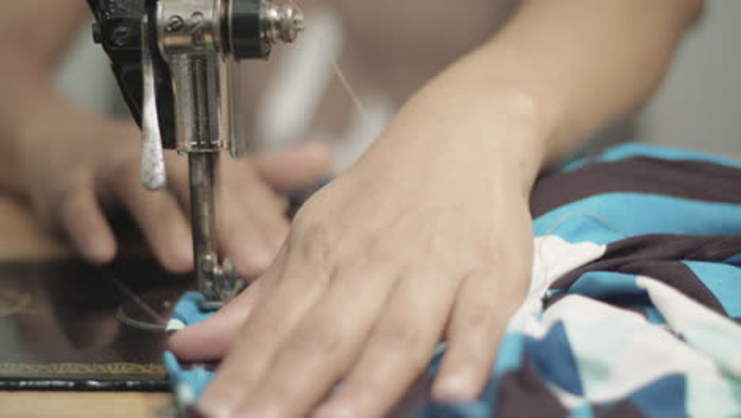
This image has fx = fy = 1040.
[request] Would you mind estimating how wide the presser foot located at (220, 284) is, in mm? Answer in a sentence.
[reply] A gripper closing on the presser foot located at (220, 284) needs an opening of about 13 mm.
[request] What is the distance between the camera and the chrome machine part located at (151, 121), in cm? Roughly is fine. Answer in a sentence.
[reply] The chrome machine part located at (151, 121) lies at roughly 33 cm from the camera.
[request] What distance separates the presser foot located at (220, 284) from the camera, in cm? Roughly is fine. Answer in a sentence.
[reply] The distance between the lens and the presser foot located at (220, 284) is 35 cm.
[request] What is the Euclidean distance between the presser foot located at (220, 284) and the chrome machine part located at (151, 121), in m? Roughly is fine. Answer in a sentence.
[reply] From the presser foot located at (220, 284) to the chrome machine part located at (151, 121) it is 0.06 m.
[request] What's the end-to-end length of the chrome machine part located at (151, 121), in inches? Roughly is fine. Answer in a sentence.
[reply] From one end to the other, the chrome machine part located at (151, 121) is roughly 2 in.
